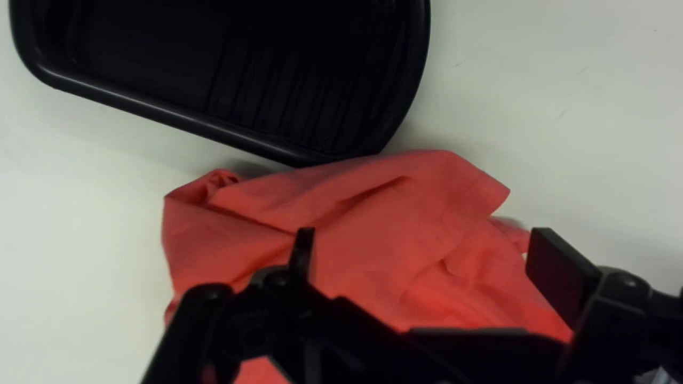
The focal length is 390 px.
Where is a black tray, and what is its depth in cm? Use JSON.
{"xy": [280, 76], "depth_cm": 27.5}
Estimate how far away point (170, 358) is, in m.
0.09
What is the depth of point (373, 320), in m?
0.09
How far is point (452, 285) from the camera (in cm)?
28.0
